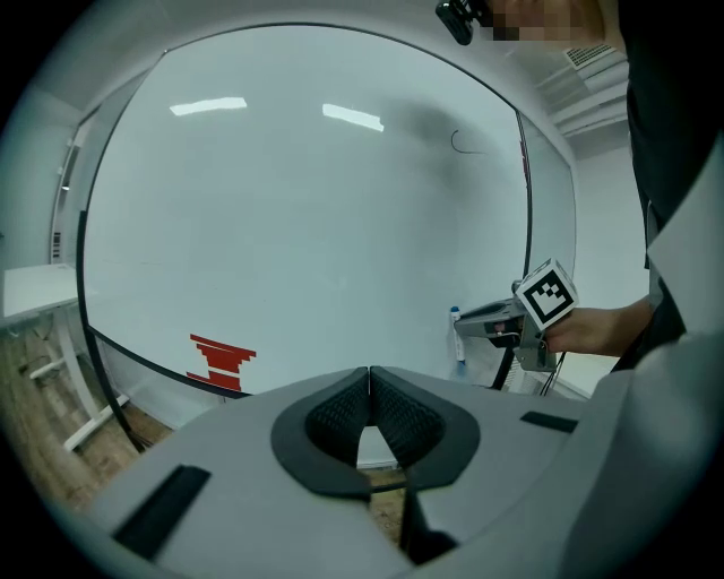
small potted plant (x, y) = not in this picture
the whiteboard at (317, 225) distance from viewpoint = 238 millimeters
